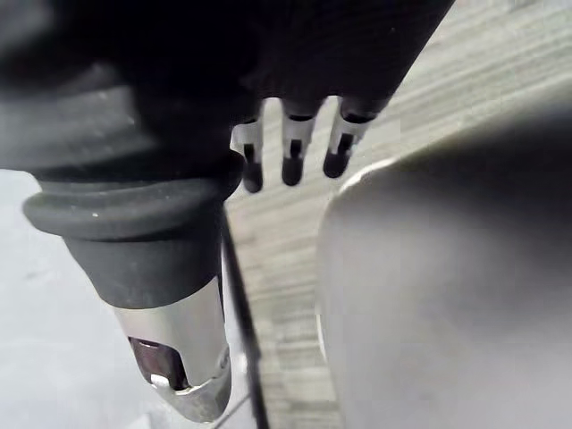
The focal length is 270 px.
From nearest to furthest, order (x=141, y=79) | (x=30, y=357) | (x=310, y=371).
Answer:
(x=141, y=79), (x=30, y=357), (x=310, y=371)

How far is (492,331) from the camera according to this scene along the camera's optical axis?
135 millimetres

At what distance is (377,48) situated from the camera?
71 mm

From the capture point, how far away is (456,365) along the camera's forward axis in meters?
0.14

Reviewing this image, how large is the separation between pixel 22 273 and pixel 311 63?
16.53 inches

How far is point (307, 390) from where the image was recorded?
0.65 metres

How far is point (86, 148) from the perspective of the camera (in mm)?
42

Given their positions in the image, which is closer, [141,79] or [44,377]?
[141,79]

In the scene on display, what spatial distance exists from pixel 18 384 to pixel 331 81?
17.15 inches

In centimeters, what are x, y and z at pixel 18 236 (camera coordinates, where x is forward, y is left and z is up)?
(32.9, 32.0, -1.4)

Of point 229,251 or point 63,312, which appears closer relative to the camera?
point 63,312

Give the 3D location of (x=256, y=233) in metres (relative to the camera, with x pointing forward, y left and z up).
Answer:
(0.709, 0.060, -0.022)

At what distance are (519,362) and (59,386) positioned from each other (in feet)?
1.49

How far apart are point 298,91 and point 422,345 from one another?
14.5 cm

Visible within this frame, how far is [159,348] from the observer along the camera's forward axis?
6.1 centimetres

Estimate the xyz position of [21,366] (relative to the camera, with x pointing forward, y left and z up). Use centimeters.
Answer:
(30.3, 29.3, -16.2)

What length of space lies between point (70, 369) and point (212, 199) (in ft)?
1.41

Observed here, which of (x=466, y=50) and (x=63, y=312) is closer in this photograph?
(x=63, y=312)

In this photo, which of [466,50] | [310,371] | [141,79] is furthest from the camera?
[310,371]

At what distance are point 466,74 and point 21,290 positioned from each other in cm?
79.9

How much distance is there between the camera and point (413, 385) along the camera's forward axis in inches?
5.61

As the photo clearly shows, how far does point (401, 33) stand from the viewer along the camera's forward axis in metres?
0.07

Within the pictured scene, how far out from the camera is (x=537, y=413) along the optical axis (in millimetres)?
111
